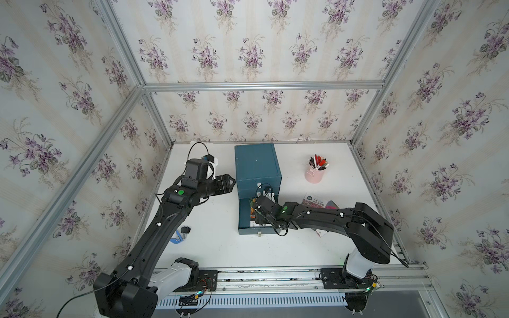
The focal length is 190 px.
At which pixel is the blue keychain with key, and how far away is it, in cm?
(185, 230), 84.3 cm
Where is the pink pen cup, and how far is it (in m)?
(314, 176), 0.973 m
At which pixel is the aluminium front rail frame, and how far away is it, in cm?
(267, 287), 73.6 cm
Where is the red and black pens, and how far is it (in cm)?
(316, 161), 100.1 cm
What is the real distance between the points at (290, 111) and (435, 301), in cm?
101.3
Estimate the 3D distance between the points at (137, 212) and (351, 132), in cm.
129.1
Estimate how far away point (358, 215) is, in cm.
50.4
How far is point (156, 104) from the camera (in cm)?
103.9
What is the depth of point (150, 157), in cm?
107.9
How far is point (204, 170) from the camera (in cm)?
58.6
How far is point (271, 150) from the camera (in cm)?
88.8
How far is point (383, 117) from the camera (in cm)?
101.9
